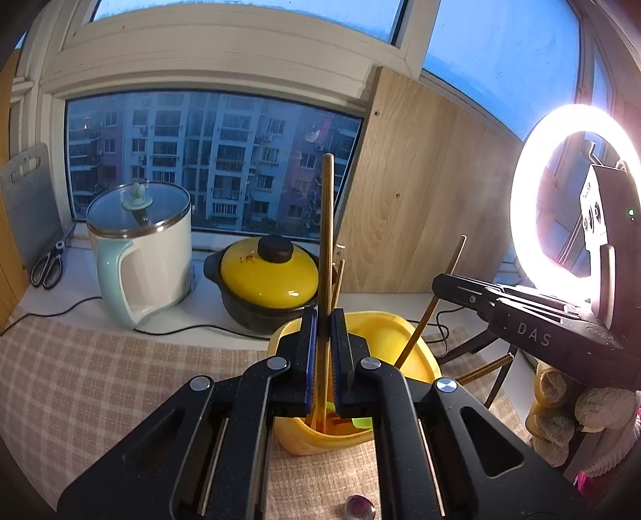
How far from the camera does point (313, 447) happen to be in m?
0.171

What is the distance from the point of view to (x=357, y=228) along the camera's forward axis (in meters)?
0.420

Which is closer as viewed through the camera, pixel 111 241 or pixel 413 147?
pixel 111 241

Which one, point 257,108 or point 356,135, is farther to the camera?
point 356,135

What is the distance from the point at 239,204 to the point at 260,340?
27.2cm

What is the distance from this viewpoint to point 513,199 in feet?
0.693

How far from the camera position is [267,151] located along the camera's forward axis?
421mm

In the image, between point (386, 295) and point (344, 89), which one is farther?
point (386, 295)

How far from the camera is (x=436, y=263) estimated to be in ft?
1.686

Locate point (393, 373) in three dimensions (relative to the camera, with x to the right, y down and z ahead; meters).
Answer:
(0.023, 0.039, 0.071)

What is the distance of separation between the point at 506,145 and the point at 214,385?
0.653 m

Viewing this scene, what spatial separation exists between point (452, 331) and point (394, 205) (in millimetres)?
295

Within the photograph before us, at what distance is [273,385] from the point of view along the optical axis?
0.228 feet

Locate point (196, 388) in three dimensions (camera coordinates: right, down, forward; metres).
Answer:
(-0.039, 0.042, 0.062)

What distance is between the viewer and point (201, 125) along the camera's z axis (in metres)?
0.360

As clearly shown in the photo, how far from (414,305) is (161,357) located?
1.593 feet

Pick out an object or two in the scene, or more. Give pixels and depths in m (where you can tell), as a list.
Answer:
- long wooden chopstick [327,224]: 0.105 m
- electric pot [140,248]: 0.238 m
- yellow utensil holder [385,340]: 0.244 m
- checked tablecloth [100,380]
- yellow-lidded clay pot [269,276]: 0.315 m

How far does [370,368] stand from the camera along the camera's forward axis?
7.4 centimetres
